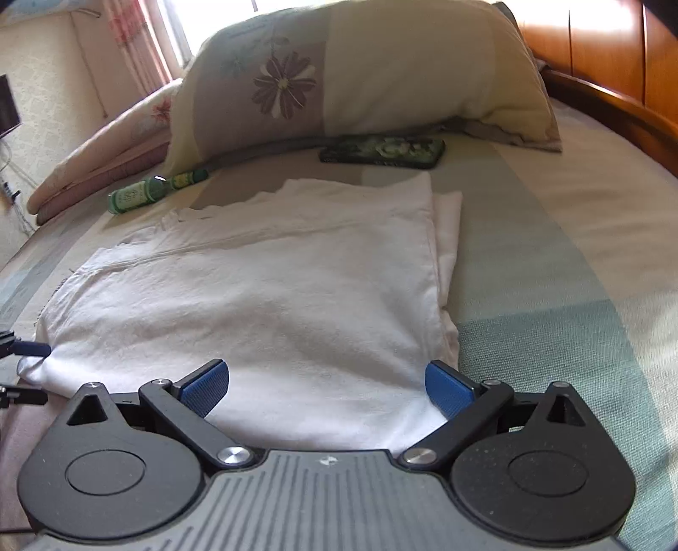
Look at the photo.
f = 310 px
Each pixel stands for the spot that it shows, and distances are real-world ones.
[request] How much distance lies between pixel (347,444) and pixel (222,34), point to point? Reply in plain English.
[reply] About 0.647m, straight-line.
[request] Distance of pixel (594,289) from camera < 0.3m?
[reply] Yes.
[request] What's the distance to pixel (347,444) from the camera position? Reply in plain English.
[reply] Roughly 0.134m from the viewpoint.
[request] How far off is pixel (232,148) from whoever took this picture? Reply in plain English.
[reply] Depth: 0.480m.
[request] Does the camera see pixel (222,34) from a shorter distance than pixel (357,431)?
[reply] No.
